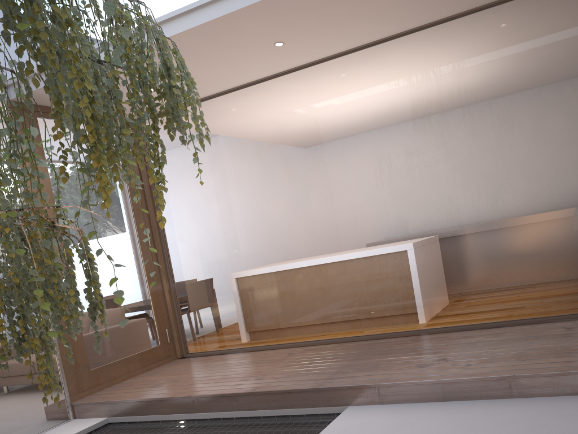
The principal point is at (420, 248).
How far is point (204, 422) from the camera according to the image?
3.37 m

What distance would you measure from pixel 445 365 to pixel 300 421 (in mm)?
996

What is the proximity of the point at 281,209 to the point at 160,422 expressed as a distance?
6.41ft

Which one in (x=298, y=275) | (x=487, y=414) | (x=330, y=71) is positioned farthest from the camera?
(x=298, y=275)

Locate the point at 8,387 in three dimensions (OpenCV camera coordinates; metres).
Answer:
(-3.02, 1.01, 3.48)

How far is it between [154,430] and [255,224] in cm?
189

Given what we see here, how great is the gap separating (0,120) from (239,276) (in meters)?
3.08

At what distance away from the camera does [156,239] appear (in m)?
4.80

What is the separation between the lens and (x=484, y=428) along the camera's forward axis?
7.81 ft

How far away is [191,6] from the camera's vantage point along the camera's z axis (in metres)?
3.07

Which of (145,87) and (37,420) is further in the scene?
(37,420)

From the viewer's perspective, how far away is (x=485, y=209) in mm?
3756

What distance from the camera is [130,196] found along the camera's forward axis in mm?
4630

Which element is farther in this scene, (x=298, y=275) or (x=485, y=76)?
(x=298, y=275)

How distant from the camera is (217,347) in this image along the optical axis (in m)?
4.77

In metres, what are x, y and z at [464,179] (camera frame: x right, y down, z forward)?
(0.32, -0.55, 3.78)

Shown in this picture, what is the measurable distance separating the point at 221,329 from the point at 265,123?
6.74 feet

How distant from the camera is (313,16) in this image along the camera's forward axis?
3.27m

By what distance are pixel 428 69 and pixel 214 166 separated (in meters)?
2.26

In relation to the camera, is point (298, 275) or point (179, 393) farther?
point (298, 275)

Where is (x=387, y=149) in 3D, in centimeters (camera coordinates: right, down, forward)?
(-31, -83, 396)

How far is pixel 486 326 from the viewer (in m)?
3.85

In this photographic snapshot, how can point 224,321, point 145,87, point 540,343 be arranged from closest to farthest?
point 145,87 → point 540,343 → point 224,321
